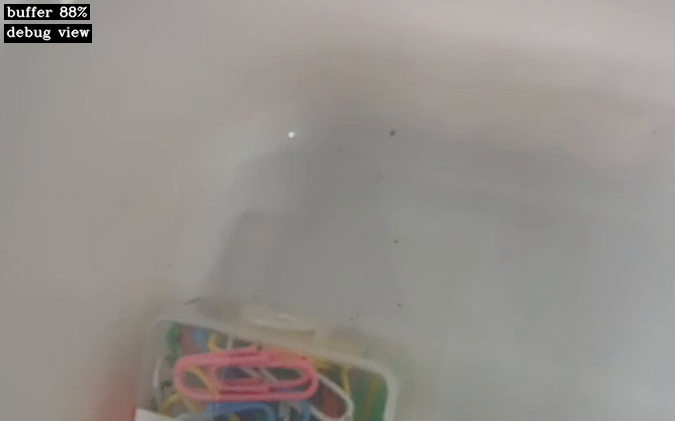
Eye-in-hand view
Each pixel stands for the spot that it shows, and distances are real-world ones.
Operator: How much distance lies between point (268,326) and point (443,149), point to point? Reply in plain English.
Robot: Around 1.9 in.
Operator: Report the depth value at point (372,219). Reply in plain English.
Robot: 4.7 in.
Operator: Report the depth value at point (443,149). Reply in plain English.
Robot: Approximately 4.6 in.
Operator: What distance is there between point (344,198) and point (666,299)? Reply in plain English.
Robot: Estimated: 2.6 in.
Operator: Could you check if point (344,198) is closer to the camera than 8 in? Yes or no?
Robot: yes
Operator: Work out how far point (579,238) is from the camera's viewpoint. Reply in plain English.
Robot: 4.4 in from the camera.
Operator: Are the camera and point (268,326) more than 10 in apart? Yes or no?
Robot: no
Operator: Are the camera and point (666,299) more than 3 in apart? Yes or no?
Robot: yes
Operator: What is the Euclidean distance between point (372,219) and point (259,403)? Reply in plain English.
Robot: Approximately 1.7 in.
